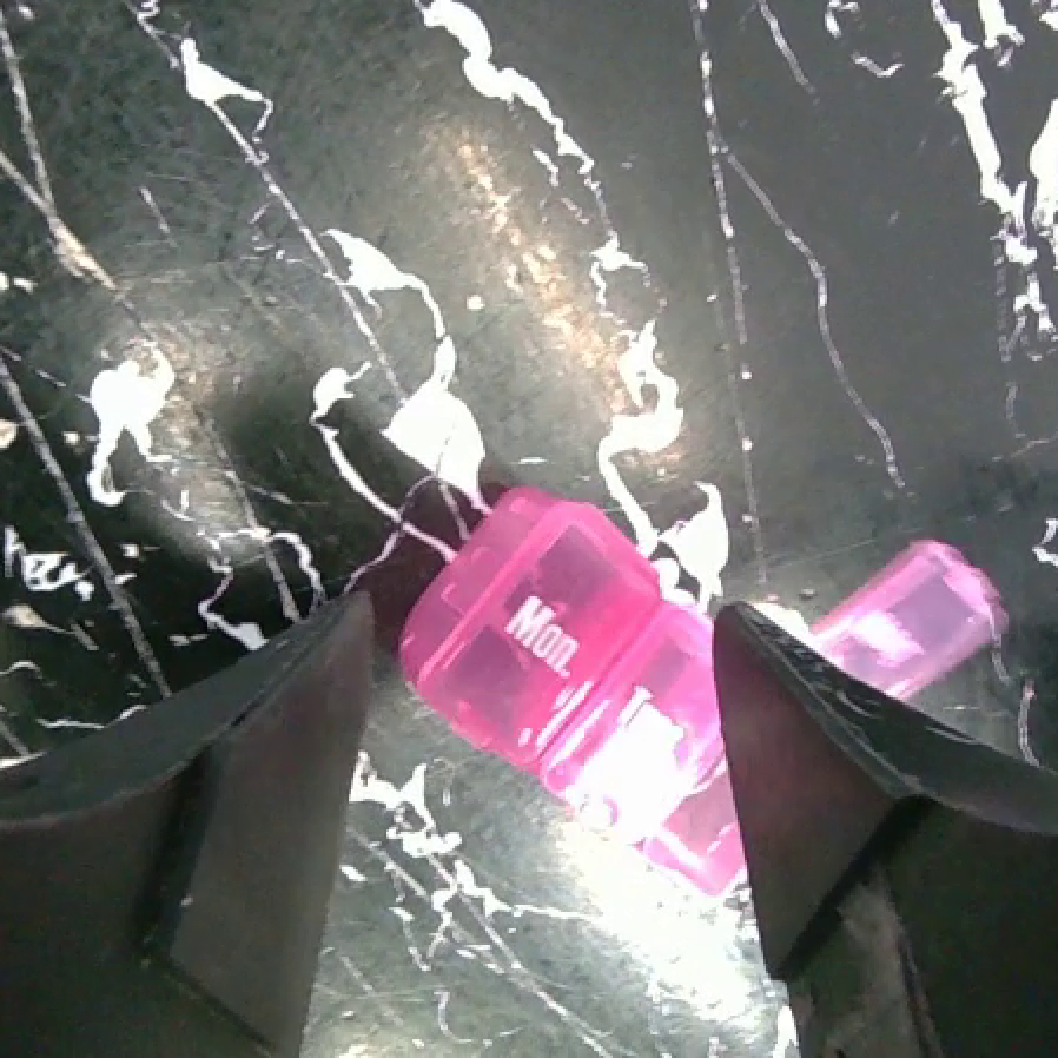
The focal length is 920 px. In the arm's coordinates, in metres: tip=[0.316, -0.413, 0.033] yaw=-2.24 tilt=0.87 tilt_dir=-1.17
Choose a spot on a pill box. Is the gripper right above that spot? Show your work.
Pill box: at (559, 668)
Where the gripper would land: (538, 620)
Gap right in the picture ≈ -0.001 m
Gap up in the picture ≈ -0.006 m
Picture right, in the arm's axes = (cos(yaw), sin(yaw)) = (cos(-2.24), sin(-2.24)) = (-0.620, -0.784)
Picture up, in the arm's axes = (-sin(yaw), cos(yaw)) = (0.784, -0.620)
Move = gap right · picture right + gap up · picture up = -0.001 · (-0.620, -0.784) + (-0.006) · (0.784, -0.620) = (-0.004, 0.005) m
Goal = tip + move = (0.316, -0.413) + (-0.004, 0.005) = (0.312, -0.408) m
Distance to move = √((-0.004)² + 0.005²) = 0.006 m
Lined up (within 0.02 m)? 0.006 < 0.02, so yes
